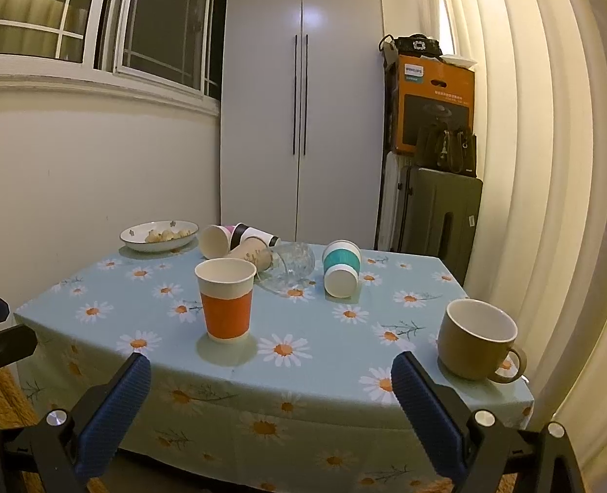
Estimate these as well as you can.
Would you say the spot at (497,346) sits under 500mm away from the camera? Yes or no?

Yes

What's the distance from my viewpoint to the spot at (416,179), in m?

1.261m

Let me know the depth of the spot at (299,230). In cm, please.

189.2cm

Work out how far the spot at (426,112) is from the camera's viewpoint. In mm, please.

1328mm

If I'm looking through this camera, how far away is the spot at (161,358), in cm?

30.1cm

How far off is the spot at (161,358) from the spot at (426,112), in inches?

60.5in

